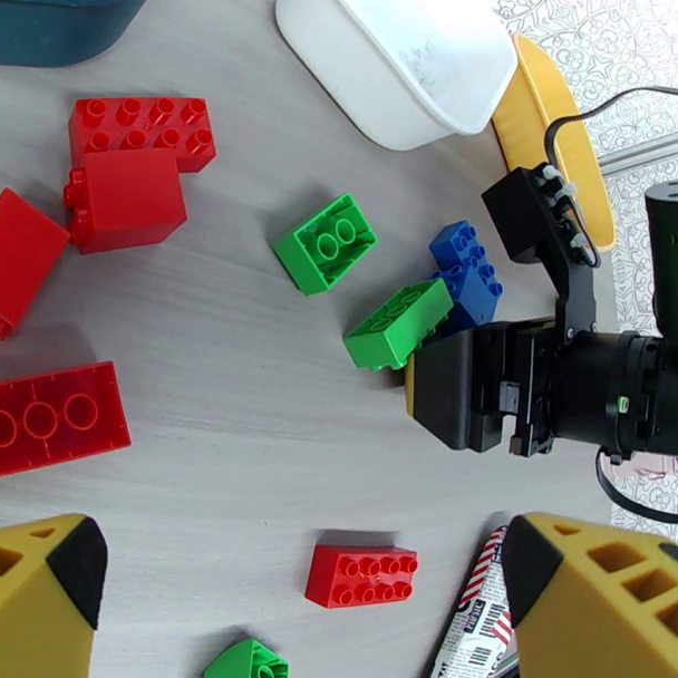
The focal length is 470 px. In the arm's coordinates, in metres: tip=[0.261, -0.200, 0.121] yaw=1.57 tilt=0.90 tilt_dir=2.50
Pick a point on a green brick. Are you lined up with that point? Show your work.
Green brick: pixel (322, 250)
Where the gripper would land if lowered straight down: (130, 489)
Offset right in the picture ≈ 0.088 m
Offset up in the picture ≈ 0.115 m
Picture right, in the arm's axes = (cos(yaw), sin(yaw)) = (cos(1.57), sin(1.57)) = (0.001, 1.000)
Picture up, in the arm's axes = (-sin(yaw), cos(yaw)) = (-1.000, 0.001)
Move = offset right × picture right + offset up × picture up = 0.088 × (0.001, 1.000) + 0.115 × (-1.000, 0.001) = (-0.115, 0.088) m
New position = tip + move = (0.261, -0.200) + (-0.115, 0.088) = (0.146, -0.112) m
Length of the move = √((-0.115)² + 0.088²) = 0.145 m
Lined up (within 0.02 m)? 0.145 ≥ 0.02, so no
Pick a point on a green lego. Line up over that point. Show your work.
Green lego: pixel (390, 335)
Where the gripper would land if lowered straight down: (130, 489)
Offset right in the picture ≈ 0.118 m
Offset up in the picture ≈ 0.073 m
Picture right, in the arm's axes = (cos(yaw), sin(yaw)) = (cos(1.57), sin(1.57)) = (0.001, 1.000)
Picture up, in the arm's axes = (-sin(yaw), cos(yaw)) = (-1.000, 0.001)
Move = offset right × picture right + offset up × picture up = 0.118 × (0.001, 1.000) + 0.073 × (-1.000, 0.001) = (-0.073, 0.118) m
New position = tip + move = (0.261, -0.200) + (-0.073, 0.118) = (0.188, -0.082) m
Length of the move = √((-0.073)² + 0.118²) = 0.139 m
Lined up before moving (within 0.02 m)? 0.139 ≥ 0.02, so no
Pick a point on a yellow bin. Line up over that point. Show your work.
Yellow bin: pixel (539, 97)
Where the gripper would land if lowered straight down: (130, 489)
Offset right in the picture ≈ 0.302 m
Offset up in the picture ≈ 0.308 m
Picture right, in the arm's axes = (cos(yaw), sin(yaw)) = (cos(1.57), sin(1.57)) = (0.001, 1.000)
Picture up, in the arm's axes = (-sin(yaw), cos(yaw)) = (-1.000, 0.001)
Move = offset right × picture right + offset up × picture up = 0.302 × (0.001, 1.000) + 0.308 × (-1.000, 0.001) = (-0.308, 0.302) m
New position = tip + move = (0.261, -0.200) + (-0.308, 0.302) = (-0.047, 0.102) m
Length of the move = √((-0.308)² + 0.302²) = 0.431 m
Lined up before moving (within 0.02 m)? 0.431 ≥ 0.02, so no
